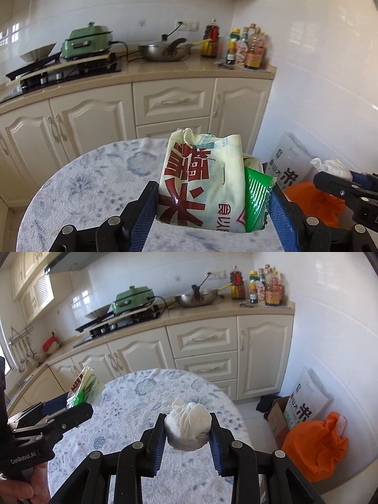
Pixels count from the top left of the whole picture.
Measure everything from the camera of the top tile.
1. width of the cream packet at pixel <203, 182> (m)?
roughly 0.049 meters
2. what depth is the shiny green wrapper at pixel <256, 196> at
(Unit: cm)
Its depth is about 9.3 centimeters.
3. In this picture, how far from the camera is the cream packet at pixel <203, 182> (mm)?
Estimated at 98 millimeters.
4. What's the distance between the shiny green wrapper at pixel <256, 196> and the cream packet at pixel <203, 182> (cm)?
I get 3.1 centimeters.
